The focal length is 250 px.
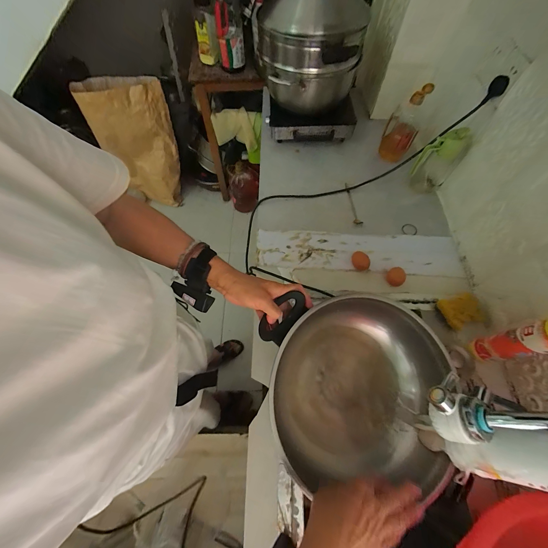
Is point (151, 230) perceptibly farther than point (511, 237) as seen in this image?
No

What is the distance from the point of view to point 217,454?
0.718 meters

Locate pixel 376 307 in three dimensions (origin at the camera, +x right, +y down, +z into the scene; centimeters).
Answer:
(18.9, 6.3, 46.4)

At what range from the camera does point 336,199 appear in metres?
0.781

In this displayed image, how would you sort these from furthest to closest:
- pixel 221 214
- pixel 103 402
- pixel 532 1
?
1. pixel 221 214
2. pixel 532 1
3. pixel 103 402

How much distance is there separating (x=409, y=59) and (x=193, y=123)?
1128mm

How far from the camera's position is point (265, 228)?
2.421ft

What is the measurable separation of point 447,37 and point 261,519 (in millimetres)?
1768

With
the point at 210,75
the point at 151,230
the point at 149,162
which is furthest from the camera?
the point at 149,162

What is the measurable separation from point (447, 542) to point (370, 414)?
0.350 m

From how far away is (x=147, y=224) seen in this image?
372 millimetres

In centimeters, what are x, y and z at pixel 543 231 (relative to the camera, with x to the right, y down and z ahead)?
(54.6, -8.6, 50.7)

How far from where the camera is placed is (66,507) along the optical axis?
6.77 inches

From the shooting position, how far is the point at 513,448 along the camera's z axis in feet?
0.970

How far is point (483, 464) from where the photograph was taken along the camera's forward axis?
1.024ft

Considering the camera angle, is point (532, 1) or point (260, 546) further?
point (532, 1)

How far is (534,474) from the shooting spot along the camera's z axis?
0.278 meters

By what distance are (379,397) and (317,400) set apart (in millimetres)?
125

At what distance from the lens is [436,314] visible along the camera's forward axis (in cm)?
62.4

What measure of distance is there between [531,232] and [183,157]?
5.671 ft

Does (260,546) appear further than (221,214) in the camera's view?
No

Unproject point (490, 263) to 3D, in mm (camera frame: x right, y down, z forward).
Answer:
(537, -25, 623)

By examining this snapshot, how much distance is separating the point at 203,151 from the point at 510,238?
4.875 ft
